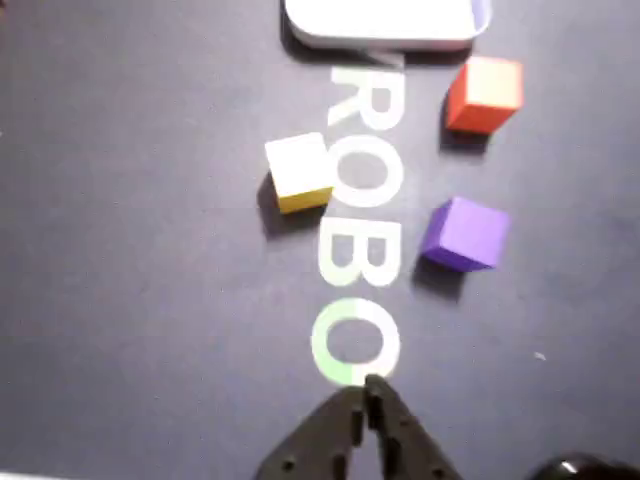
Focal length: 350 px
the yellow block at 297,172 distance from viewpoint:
15.2 cm
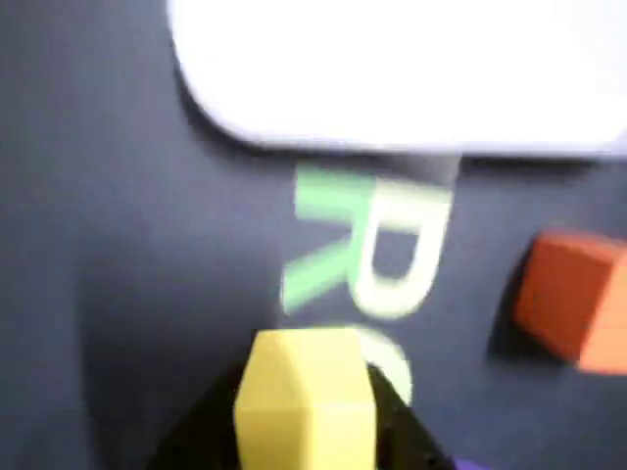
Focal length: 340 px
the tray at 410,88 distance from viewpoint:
8.0 cm
